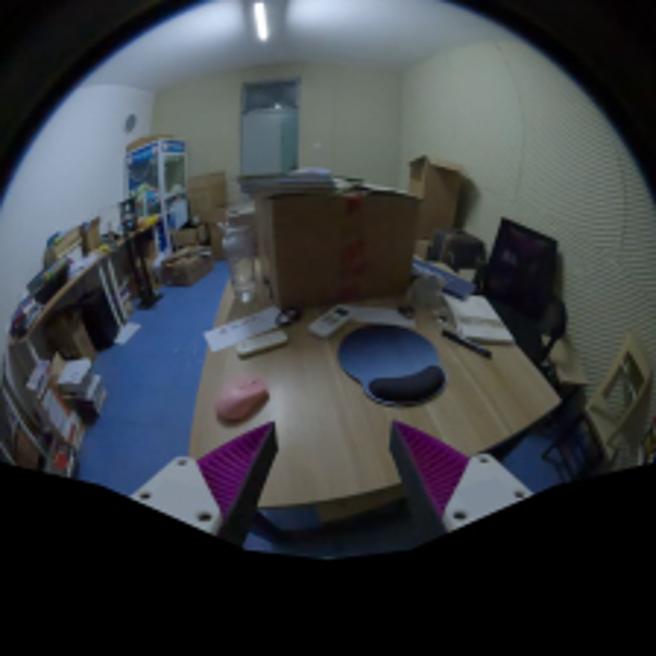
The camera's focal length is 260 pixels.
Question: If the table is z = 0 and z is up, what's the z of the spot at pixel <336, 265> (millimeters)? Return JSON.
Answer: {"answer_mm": 123}

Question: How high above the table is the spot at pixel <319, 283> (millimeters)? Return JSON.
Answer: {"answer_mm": 76}

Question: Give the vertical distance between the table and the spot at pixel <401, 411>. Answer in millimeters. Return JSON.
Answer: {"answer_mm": 0}

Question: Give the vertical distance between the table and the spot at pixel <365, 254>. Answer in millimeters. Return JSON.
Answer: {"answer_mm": 145}

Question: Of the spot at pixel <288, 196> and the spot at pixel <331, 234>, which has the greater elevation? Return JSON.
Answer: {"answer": "spot at pixel <288, 196>"}

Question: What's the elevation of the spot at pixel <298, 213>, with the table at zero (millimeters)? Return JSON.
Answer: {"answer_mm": 265}

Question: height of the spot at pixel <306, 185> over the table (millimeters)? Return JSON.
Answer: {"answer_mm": 330}

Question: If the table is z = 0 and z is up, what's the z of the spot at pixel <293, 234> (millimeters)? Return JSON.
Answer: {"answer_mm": 216}

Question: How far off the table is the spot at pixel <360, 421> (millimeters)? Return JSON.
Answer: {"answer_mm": 0}

